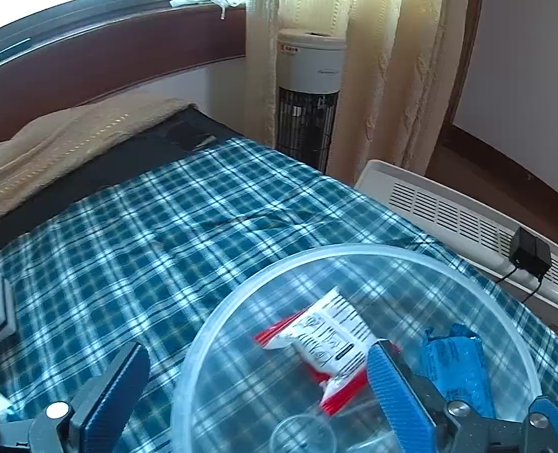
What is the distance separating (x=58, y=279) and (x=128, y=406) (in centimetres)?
19.5

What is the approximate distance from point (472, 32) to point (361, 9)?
1.703 meters

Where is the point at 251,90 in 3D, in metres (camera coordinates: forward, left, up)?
(0.501, 0.044, 0.235)

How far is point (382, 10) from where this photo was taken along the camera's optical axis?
0.602 meters

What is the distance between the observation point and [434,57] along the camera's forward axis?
86.9cm

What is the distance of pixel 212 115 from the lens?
1.897 ft

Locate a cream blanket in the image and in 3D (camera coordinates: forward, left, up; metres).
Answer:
(55,145), at (0.319, 0.282, 0.112)

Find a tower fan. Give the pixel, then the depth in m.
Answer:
(309,100), 0.509 m

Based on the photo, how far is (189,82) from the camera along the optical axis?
19.68 inches

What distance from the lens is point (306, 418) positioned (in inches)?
6.19

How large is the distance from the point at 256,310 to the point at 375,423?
4.32 inches

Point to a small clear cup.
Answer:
[301, 443]

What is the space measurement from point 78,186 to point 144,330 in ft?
0.725

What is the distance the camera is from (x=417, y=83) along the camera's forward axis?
0.842 meters

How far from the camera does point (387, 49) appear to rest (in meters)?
0.669

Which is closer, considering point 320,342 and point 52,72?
point 320,342

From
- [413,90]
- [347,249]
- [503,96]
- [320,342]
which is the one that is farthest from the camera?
[503,96]

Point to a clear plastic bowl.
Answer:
[207,348]

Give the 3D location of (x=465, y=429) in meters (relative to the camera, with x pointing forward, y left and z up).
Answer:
(0.057, -0.049, -0.049)

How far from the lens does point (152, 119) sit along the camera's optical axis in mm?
410

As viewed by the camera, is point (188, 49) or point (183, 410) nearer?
point (183, 410)
